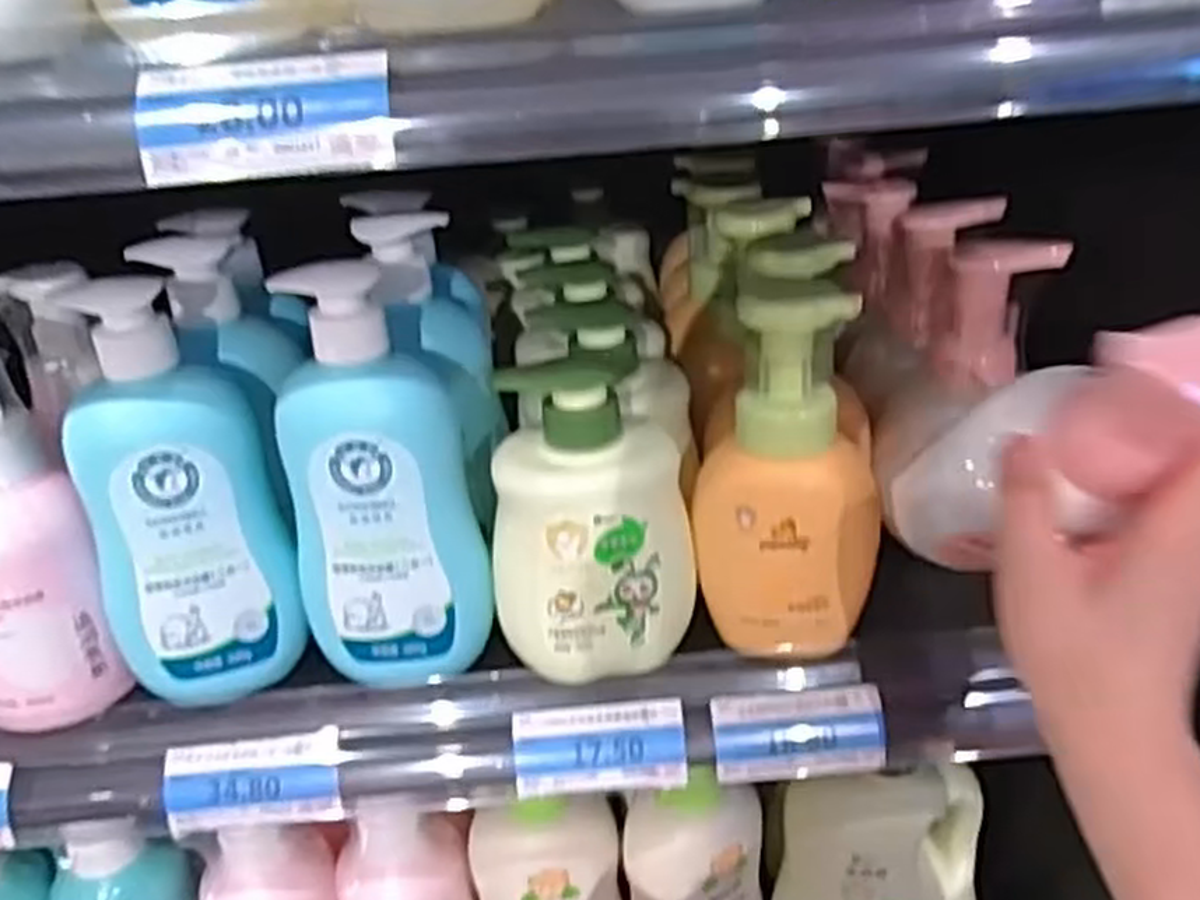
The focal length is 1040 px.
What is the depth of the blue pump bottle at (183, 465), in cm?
47.5
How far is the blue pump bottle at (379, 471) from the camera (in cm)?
47.0
